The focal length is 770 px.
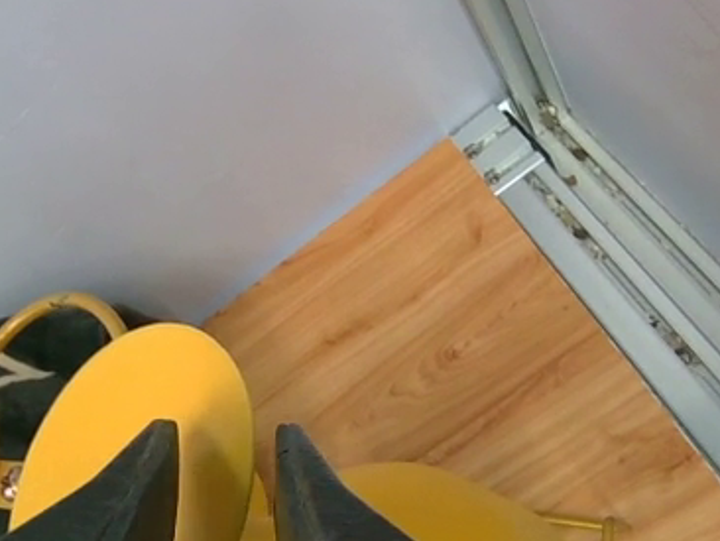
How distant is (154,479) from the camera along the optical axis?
0.357 feet

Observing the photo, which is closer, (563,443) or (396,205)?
(563,443)

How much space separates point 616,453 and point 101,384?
0.356m

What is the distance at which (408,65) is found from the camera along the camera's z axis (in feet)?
1.800

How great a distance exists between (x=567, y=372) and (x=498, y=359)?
0.044m

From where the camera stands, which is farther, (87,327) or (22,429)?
(87,327)

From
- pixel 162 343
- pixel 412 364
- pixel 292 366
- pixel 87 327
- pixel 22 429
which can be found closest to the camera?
pixel 162 343

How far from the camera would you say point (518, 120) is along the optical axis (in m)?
0.602

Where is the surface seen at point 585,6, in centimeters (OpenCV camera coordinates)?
(11.3, -13.3, 42.2)

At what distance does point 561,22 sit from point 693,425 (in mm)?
243

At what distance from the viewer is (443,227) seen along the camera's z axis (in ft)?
1.851

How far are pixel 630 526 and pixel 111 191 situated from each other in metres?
0.379

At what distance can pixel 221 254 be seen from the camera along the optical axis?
595 mm

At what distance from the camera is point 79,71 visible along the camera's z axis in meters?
0.441

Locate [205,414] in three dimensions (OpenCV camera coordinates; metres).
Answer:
(-0.030, 0.028, 0.147)

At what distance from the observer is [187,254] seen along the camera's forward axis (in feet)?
1.899

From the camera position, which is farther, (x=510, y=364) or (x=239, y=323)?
(x=239, y=323)

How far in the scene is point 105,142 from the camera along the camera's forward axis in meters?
0.480

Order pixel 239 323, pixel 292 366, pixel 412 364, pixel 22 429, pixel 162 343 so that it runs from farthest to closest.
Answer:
pixel 239 323 → pixel 292 366 → pixel 412 364 → pixel 22 429 → pixel 162 343

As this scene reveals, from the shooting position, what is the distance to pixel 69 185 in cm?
49.0

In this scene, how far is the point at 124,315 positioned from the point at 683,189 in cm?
39.4

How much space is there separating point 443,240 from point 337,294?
3.44 inches

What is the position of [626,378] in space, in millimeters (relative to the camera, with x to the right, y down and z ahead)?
(154, 64, 464)
